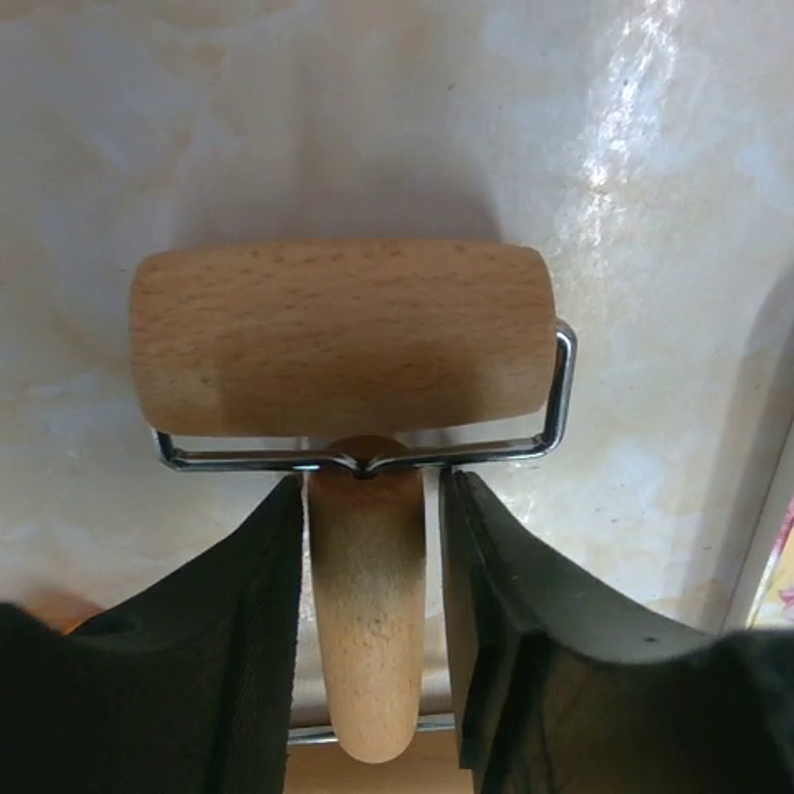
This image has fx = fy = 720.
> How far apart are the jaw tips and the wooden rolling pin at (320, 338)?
2.3 inches
